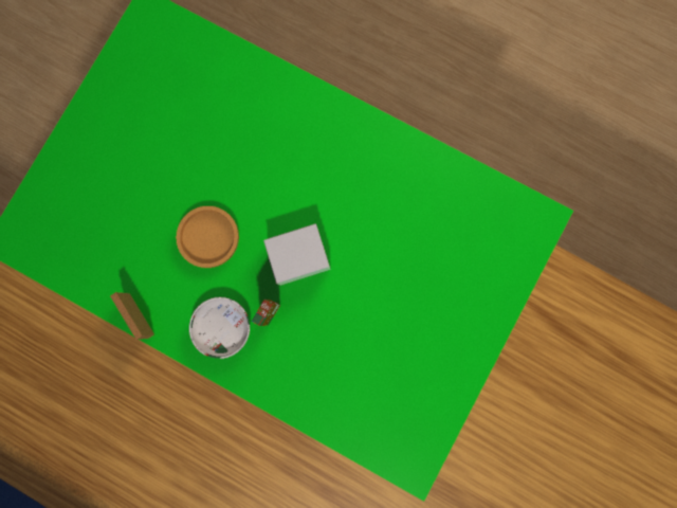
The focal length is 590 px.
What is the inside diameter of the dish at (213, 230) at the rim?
6.8 centimetres
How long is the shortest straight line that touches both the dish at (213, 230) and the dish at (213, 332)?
3.9 centimetres
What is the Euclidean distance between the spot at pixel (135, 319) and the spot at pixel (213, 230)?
14.2 centimetres
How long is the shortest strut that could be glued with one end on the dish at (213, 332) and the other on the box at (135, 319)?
4.9 centimetres
